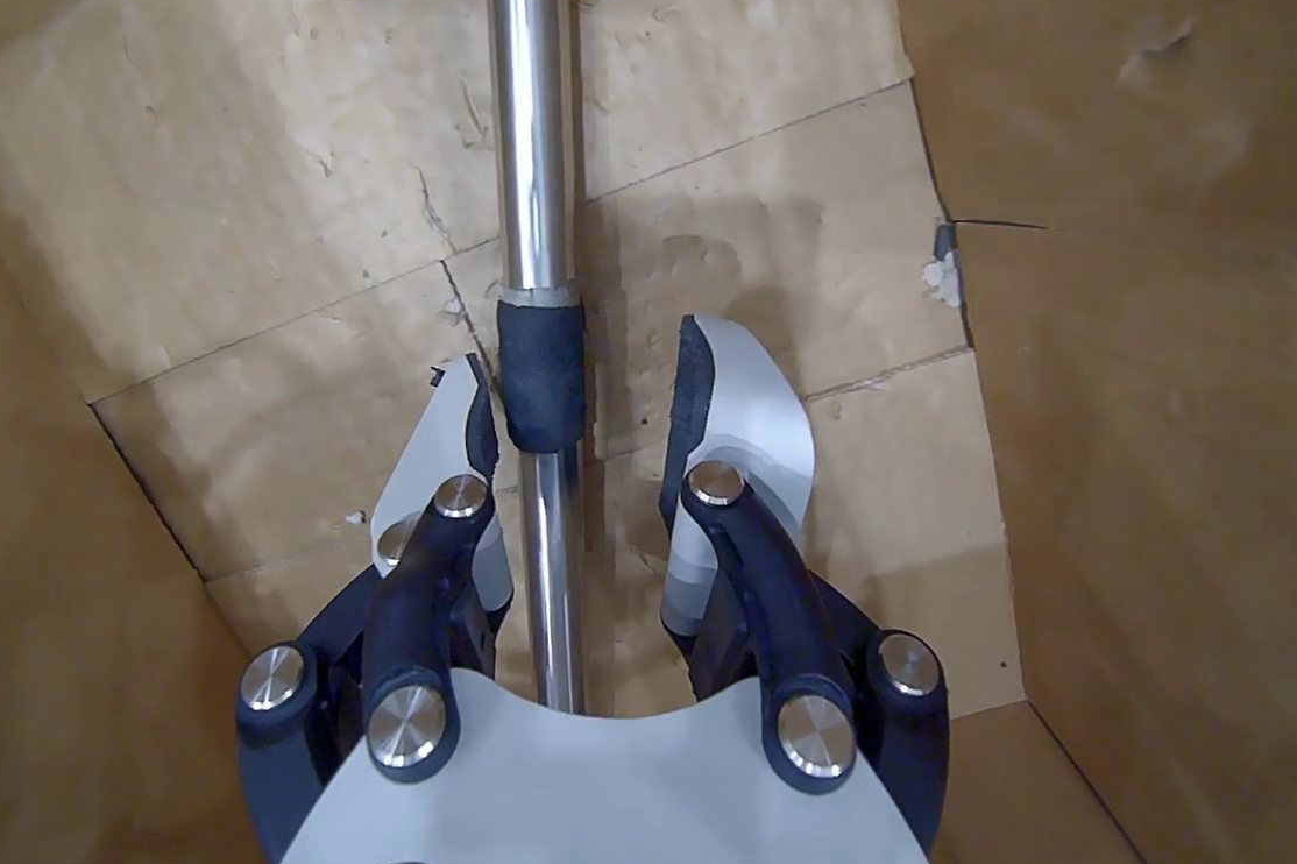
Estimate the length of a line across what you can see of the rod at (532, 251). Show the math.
Physical span ≈ 1.4 cm
Endpoints: (502, 253), (573, 250)
Span in pixels = √((573 − 502)² + (253 − 250)²) = 71 px
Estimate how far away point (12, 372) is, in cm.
12.8
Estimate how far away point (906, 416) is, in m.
0.137
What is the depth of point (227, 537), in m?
0.152
